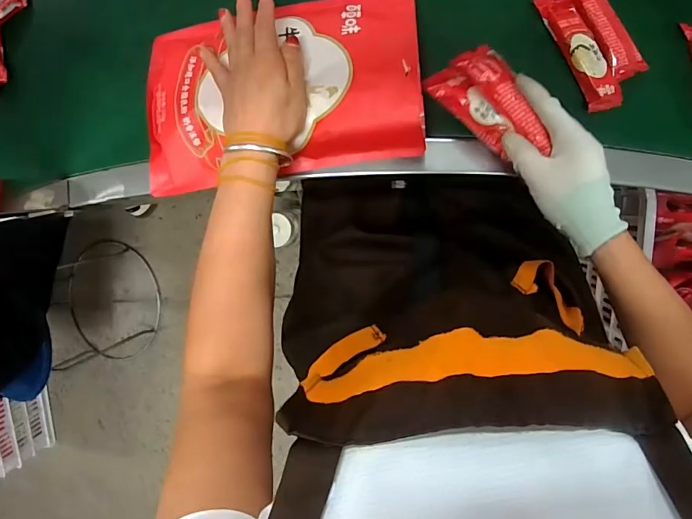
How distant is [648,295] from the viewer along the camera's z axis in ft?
1.059

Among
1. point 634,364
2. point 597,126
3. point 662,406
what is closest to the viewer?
point 662,406

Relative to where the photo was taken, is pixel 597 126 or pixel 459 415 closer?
pixel 459 415

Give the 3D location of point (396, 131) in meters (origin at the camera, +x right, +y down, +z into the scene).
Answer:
(0.045, -0.118, 0.412)

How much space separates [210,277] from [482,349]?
0.752 feet

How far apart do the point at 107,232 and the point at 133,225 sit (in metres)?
0.099

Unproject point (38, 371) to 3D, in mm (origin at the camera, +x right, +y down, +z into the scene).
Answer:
(-640, 206, 789)

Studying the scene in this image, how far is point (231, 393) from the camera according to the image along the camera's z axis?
34.6 centimetres

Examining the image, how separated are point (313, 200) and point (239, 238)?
247 mm

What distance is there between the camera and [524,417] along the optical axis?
8.05 inches

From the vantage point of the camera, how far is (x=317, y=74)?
0.422m

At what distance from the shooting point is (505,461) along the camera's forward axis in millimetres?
196

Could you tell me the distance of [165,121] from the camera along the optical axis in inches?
18.23

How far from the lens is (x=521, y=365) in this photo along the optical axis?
0.774 ft

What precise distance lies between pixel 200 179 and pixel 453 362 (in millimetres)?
342

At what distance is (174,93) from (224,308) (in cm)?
25.2

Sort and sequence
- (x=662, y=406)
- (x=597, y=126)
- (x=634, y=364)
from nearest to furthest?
(x=662, y=406), (x=634, y=364), (x=597, y=126)

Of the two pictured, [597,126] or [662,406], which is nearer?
[662,406]

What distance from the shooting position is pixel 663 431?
0.585 ft

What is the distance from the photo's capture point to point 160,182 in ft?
1.565

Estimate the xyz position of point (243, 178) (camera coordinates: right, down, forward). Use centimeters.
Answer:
(-8.7, -7.1, 38.8)

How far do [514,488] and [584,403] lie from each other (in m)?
0.059
